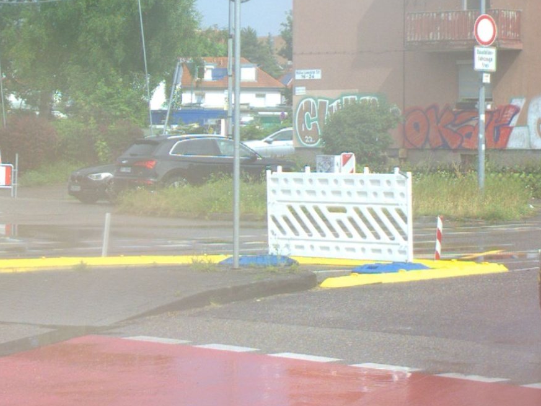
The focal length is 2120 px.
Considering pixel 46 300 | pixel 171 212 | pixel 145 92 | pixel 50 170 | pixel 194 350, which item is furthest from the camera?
pixel 145 92

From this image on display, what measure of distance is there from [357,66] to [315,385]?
166 feet

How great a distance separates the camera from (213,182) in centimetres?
4348

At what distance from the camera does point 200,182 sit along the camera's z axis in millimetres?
43492

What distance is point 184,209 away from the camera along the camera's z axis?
138 ft

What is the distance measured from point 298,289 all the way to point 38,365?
6056mm

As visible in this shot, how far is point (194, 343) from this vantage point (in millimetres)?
15149

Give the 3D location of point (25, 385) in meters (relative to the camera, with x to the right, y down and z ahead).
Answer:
(-1.48, 1.10, 12.74)

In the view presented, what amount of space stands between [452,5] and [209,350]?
47.2m

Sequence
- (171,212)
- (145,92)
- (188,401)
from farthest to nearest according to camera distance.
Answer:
(145,92)
(171,212)
(188,401)

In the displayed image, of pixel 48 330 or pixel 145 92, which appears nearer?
pixel 48 330

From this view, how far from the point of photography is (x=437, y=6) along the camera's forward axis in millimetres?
61297

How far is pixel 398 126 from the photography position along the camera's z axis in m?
56.7

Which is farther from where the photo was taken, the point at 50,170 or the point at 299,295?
the point at 50,170

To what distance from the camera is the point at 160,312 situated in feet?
55.6

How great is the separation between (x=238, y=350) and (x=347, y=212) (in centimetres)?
900

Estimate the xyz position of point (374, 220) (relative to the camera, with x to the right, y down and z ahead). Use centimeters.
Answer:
(114, 19, 2335)

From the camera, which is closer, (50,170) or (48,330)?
(48,330)

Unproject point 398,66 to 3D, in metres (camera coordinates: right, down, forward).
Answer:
(3.73, -3.97, 62.31)

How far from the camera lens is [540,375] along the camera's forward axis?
551 inches

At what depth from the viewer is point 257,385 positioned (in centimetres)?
1279

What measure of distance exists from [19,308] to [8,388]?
4887 mm

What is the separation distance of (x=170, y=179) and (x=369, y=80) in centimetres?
1724
